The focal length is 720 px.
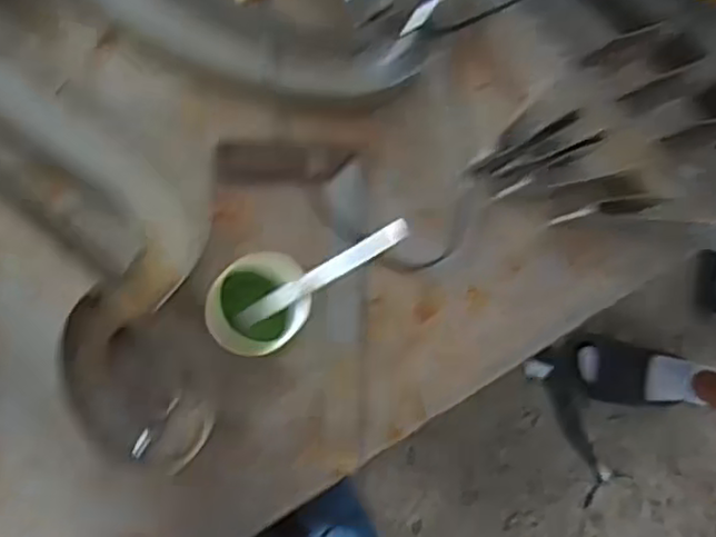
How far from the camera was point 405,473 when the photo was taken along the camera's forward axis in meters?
1.309

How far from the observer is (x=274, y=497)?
20.94 inches

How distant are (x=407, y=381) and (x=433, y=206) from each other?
0.460ft

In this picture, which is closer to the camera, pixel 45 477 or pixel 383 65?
pixel 45 477

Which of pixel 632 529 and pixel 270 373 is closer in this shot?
pixel 270 373

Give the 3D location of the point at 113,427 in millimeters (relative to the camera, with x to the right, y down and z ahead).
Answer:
(-177, 116, 502)

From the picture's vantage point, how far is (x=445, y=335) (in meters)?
0.588

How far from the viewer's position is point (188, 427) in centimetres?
52.2

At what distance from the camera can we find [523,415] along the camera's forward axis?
4.607 feet

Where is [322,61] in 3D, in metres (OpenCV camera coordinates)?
(-0.031, -0.169, 0.607)

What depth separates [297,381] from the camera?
0.547 metres

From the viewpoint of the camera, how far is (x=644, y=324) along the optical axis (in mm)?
1572

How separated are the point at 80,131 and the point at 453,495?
41.13 inches

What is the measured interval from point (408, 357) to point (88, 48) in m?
0.340

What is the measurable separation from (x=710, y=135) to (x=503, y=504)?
3.022ft

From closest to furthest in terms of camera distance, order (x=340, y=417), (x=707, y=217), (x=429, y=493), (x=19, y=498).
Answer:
1. (x=19, y=498)
2. (x=340, y=417)
3. (x=707, y=217)
4. (x=429, y=493)

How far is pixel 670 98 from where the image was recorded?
634mm

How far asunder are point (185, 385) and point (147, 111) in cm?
21.1

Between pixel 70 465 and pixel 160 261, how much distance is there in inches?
6.37

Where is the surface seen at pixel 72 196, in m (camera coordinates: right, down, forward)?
(-0.208, -0.053, 0.508)

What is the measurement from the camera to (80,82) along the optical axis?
52.9 centimetres

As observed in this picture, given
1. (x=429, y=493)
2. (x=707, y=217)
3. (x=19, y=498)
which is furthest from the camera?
(x=429, y=493)

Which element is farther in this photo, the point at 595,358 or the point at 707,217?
the point at 595,358
